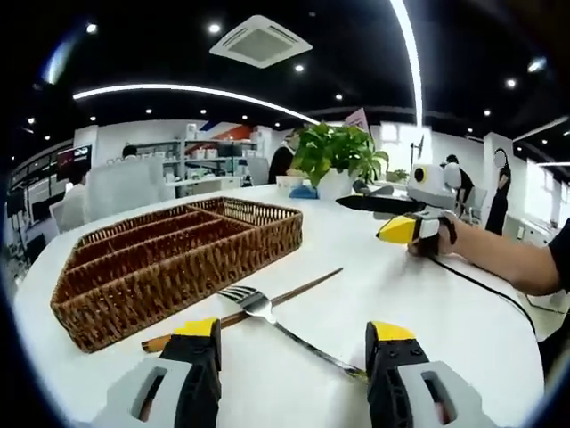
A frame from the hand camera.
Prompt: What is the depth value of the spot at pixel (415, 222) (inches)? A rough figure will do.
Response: 6

